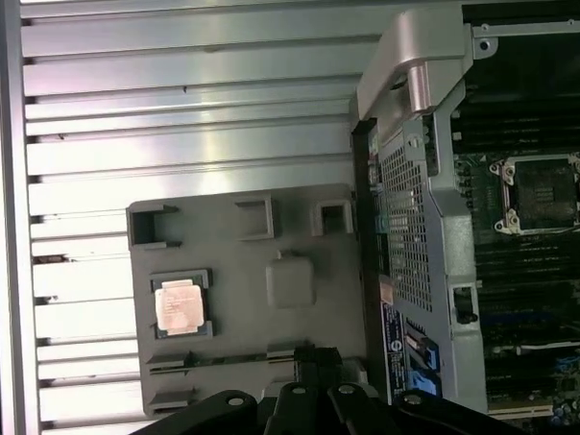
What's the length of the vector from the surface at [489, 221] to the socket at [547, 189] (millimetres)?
65 millimetres
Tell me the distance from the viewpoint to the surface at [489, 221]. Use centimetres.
35.8 centimetres
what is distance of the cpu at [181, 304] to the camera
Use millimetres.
349 millimetres
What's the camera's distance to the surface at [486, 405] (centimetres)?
20.2 centimetres
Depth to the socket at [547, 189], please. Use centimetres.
35.9 centimetres
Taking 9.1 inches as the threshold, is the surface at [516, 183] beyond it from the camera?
yes
